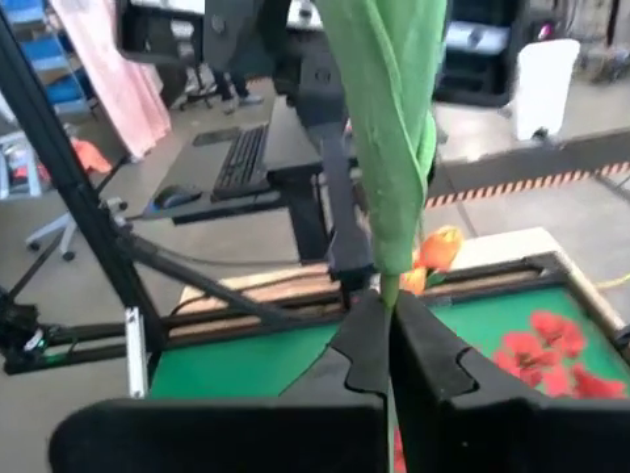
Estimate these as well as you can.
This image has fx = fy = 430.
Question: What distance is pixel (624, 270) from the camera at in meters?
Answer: 2.07 metres

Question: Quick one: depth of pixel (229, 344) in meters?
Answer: 0.78 metres

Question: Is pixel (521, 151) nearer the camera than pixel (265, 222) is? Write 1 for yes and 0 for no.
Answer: 0

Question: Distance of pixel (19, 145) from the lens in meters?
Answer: 2.54 metres

